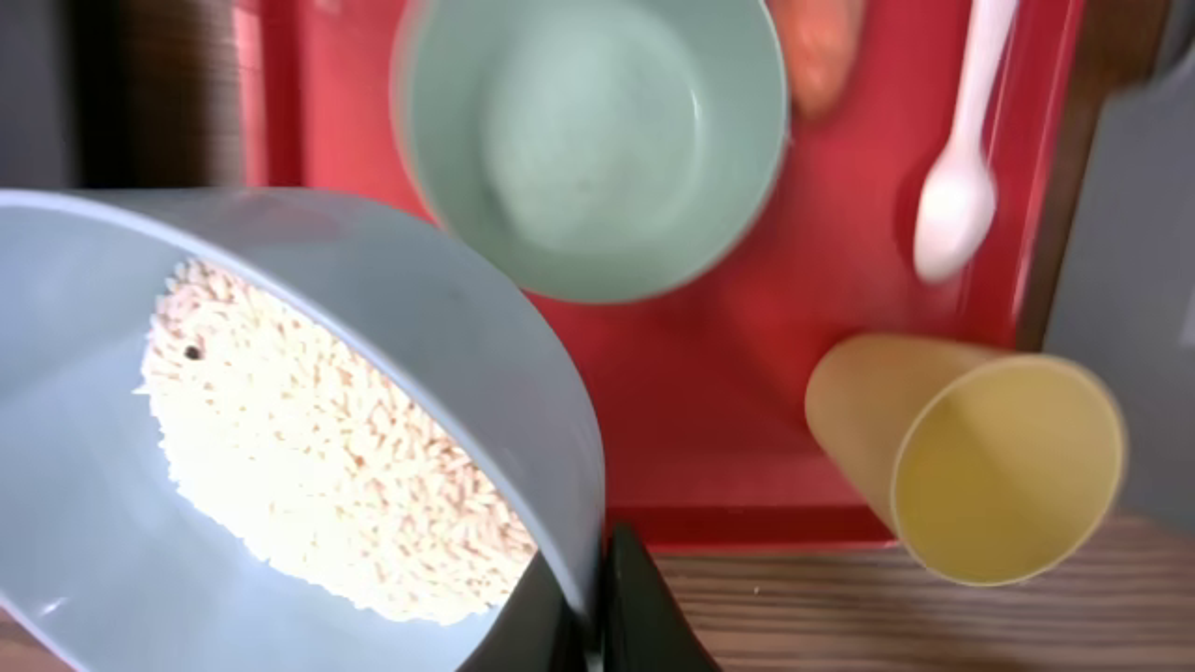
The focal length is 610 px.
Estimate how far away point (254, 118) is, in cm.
20.6
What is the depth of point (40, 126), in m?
0.18
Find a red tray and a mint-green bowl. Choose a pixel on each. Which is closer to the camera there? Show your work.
Red tray: at (695, 357), depth ≈ 25.5 cm
Mint-green bowl: at (590, 111), depth ≈ 22.7 cm
Compare the depths: 22.7 < 25.5
Answer: mint-green bowl
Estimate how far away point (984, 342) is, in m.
0.26
